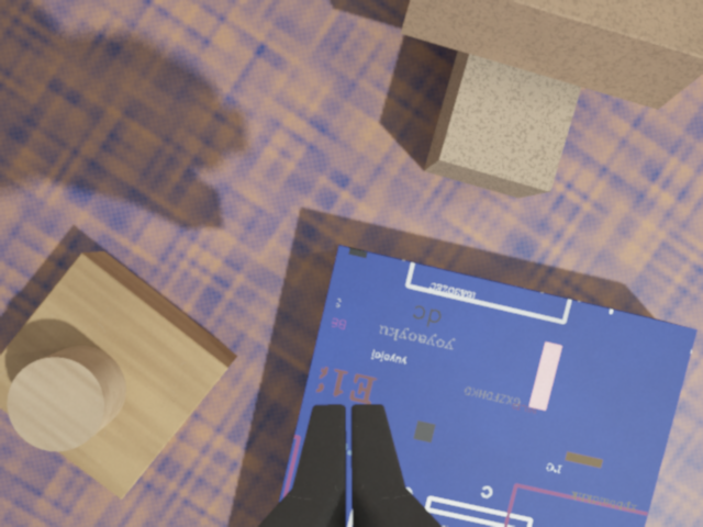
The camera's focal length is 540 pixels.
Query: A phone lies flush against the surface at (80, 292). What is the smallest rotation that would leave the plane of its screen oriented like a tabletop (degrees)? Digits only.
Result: 0
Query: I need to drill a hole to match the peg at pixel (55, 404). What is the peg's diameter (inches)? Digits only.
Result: 1.3
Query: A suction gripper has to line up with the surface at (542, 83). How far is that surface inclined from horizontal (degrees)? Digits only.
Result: 0
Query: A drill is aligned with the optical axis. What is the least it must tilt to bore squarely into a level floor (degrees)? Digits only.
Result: 3
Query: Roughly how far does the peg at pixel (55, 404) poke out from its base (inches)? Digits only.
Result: 0.7
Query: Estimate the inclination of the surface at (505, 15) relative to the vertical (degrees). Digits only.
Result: 18
